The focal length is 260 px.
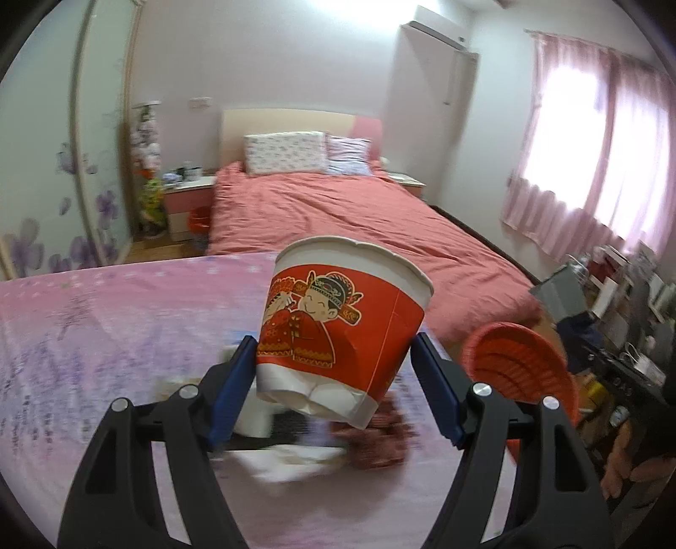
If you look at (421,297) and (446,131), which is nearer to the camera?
(421,297)

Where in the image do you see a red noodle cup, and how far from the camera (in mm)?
[338,325], 96 mm

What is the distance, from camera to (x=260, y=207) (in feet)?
4.368

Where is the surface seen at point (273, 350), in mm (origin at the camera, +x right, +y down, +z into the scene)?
(-25, 30, 100)

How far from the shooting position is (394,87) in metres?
2.021

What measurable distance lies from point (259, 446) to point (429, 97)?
3083 mm

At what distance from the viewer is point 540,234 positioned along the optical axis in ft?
5.990

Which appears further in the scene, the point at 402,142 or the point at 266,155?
the point at 402,142

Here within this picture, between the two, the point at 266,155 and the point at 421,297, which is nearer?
the point at 421,297

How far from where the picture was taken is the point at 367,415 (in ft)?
0.310

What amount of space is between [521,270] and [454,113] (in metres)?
1.945

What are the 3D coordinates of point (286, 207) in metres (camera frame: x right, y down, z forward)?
(-0.274, -0.375, 1.367)

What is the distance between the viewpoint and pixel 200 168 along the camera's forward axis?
5.854 feet

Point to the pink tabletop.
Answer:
[85,338]

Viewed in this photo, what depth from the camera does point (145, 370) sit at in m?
0.251

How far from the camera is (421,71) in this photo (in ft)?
6.460

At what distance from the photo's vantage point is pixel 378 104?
6.837 feet

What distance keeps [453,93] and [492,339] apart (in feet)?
9.989

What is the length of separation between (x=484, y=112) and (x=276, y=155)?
231.3 cm
